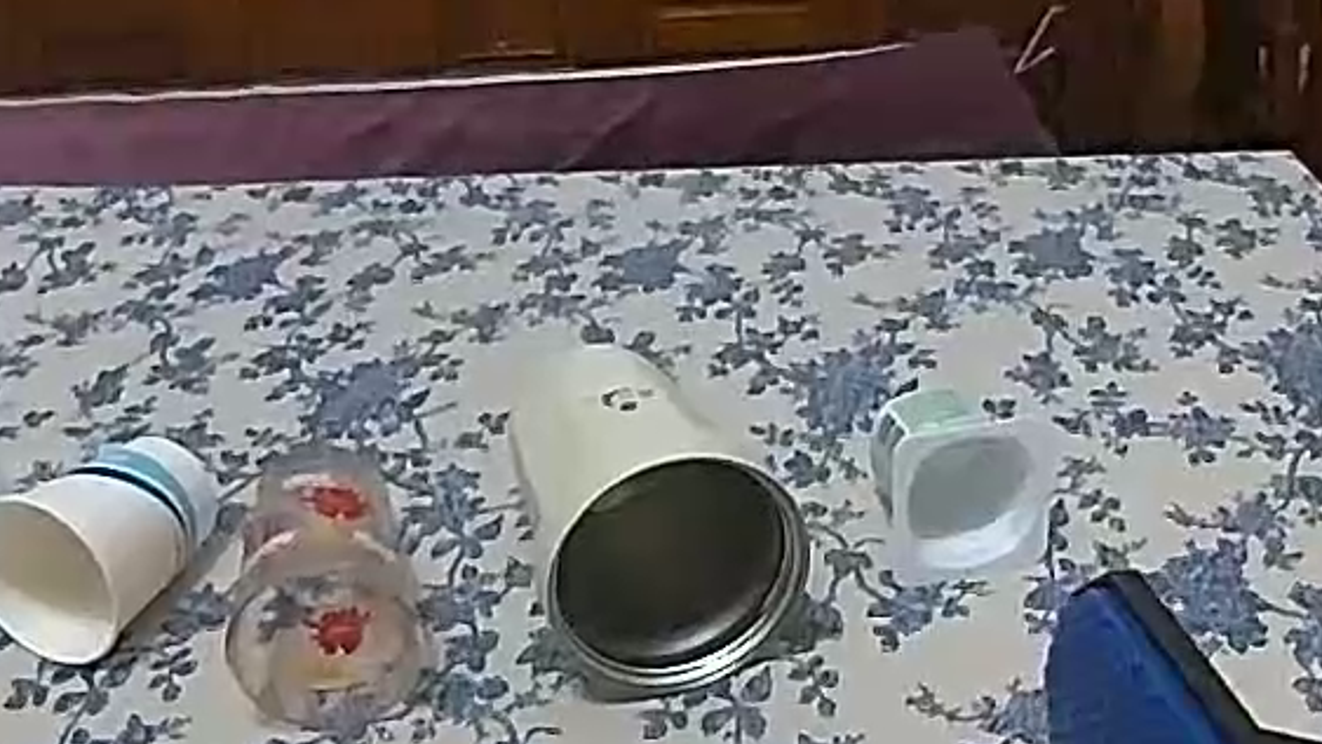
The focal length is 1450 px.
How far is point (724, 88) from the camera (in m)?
1.431
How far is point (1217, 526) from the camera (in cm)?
50.8
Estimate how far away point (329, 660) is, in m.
0.505
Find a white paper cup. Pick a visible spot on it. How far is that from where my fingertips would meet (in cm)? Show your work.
Where the fingertips would meet: at (474, 586), depth ≈ 12.9 cm
White paper cup: at (85, 550), depth ≈ 49.8 cm
Ahead = object depth - fingertip depth = 49.8 - 12.9 = 36.9 cm
Right of the fingertips ≈ -13.7 cm
Down from the fingertips ≈ 9.4 cm
Total distance = √(ahead² + right² + down²) = √(36.9² + (-13.7)² + 9.4²) = 40.5 cm
